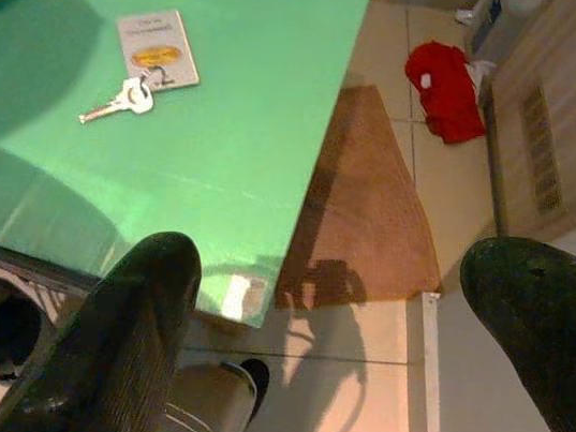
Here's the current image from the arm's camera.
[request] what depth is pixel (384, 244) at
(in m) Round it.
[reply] about 0.84 metres
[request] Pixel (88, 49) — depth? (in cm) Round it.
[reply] about 33 centimetres
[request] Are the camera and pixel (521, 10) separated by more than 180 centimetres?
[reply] no
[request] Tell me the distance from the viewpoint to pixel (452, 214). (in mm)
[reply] about 874 millimetres
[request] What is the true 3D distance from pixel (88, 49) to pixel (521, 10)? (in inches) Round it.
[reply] about 32 inches
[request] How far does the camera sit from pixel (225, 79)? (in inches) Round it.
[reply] about 13 inches
